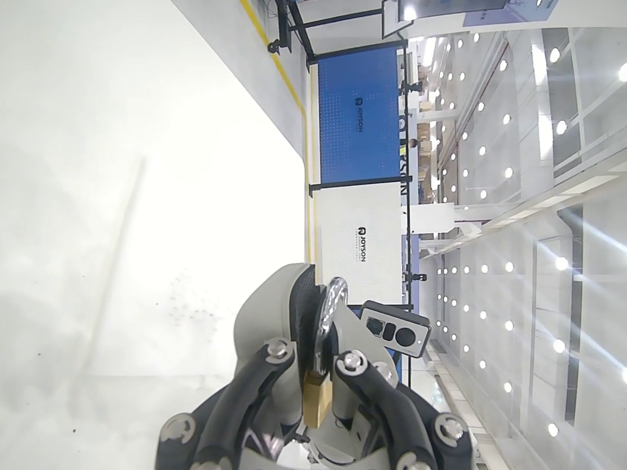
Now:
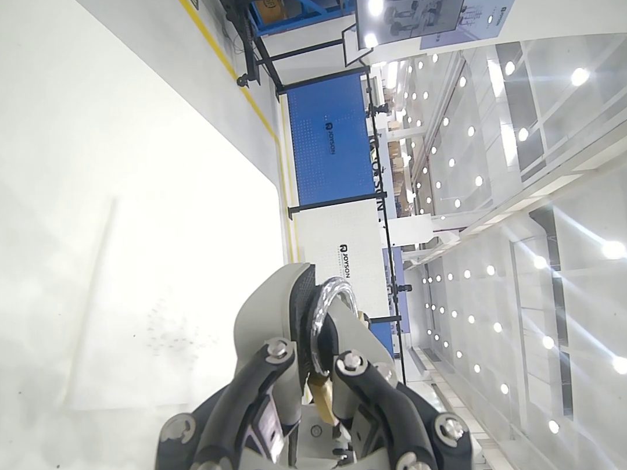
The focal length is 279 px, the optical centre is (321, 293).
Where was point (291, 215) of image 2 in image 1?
[311, 192]
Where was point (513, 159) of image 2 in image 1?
[547, 153]
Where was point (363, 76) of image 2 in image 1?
[399, 51]
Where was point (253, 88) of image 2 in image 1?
[284, 55]
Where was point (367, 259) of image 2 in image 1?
[384, 245]
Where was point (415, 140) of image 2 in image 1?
[446, 123]
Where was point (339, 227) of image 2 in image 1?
[359, 209]
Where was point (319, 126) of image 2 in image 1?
[349, 101]
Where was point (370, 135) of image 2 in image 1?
[401, 114]
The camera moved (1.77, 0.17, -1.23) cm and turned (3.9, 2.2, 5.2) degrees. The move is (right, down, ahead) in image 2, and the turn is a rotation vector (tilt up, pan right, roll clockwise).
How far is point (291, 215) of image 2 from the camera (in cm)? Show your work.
Same point in image 1: (311, 192)
Lens distortion: small
Corrected for the turn = (311, 192) rotated by (-3.9, -2.2, -5.2) degrees = (292, 214)
Parallax in x = 292 − 291 = 1 px, too small to triangulate
Depth ≈ 337.8 cm
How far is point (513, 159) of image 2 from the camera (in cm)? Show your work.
Same point in image 1: (547, 153)
Lens distortion: too large to triangulate
Depth ≈ 422.8 cm
